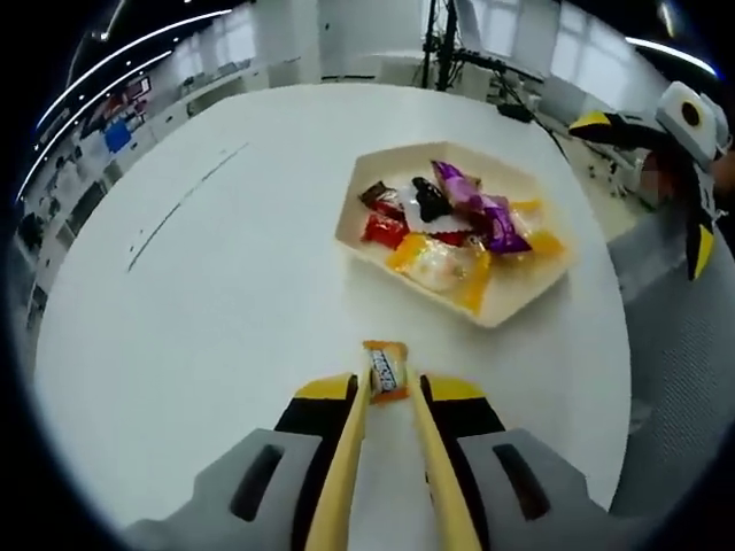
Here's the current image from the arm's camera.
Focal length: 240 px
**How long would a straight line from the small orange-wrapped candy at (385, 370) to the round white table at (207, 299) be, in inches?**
~6.3 inches

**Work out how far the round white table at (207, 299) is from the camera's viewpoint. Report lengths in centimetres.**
~16.6 centimetres

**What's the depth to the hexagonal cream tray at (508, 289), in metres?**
~0.173 metres

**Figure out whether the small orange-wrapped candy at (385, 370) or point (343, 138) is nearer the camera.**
the small orange-wrapped candy at (385, 370)

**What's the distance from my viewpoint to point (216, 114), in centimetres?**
~51.7 centimetres

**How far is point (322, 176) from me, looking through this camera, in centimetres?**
~25.9 centimetres

